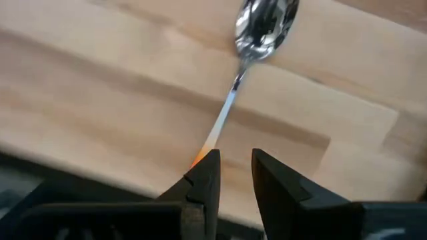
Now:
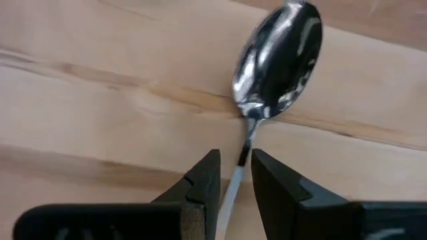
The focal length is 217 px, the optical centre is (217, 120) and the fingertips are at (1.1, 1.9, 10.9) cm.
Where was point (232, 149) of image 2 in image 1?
[228, 79]
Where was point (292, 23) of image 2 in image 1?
out of view
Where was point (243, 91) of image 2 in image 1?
[241, 33]
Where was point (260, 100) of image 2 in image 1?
[252, 42]
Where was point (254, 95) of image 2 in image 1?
[248, 36]
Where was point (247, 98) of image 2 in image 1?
[243, 39]
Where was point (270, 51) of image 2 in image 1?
[261, 0]
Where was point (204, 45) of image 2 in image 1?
out of view
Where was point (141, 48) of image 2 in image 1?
out of view
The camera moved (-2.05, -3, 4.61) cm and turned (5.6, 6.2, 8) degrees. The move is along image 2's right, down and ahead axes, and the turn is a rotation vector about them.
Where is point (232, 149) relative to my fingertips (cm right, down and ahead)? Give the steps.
Same point in image 1: (228, 79)
Lens distortion: small
Without the rotation = (228, 79) rotated by (-5.6, -6.2, -8) degrees = (200, 101)
Shift in y = 101 - 149 = -48 px
Pixels from centre = 101 - 120 = -19 px
Depth = (focal length × move down - pixels from centre × move ahead) / shift = (217 × (-3) - (-19) × 4.61) / (-48) = (-651 - (-87.59)) / (-48) = -563.41 / (-48) = 11.7 cm
Right of the camera = (x - centre x) × depth / focal length = (232 - 217) × 11.7 / 217 = 0.8 cm
Down from the camera = (y - centre y) × depth / focal length = (149 - 120) × 11.7 / 217 = 1.6 cm
Offset = (right, down, depth) - fingertips = (0.8, 1.6, 11.7) - (1.1, 1.9, 10.9) = (-0.3, -0.3, 0.8) cm
Is that point where the fingertips would close? maybe
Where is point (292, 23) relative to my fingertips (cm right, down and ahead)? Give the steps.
Same point in image 1: out of view, so can't triangulate
Depth by eye ≈ 9.2 cm
Right of the camera = (x - centre x) × depth / focal length = (292 - 217) × 9.2 / 217 = 3.2 cm
Down from the camera = (y - centre y) × depth / focal length = (23 - 120) × 9.2 / 217 = -4.1 cm
Offset = (right, down, depth) - fingertips = (3.2, -4.1, 9.2) - (1.1, 1.9, 10.9) = (2.1, -6.0, -1.7) cm
Is that point where the fingertips would close? no
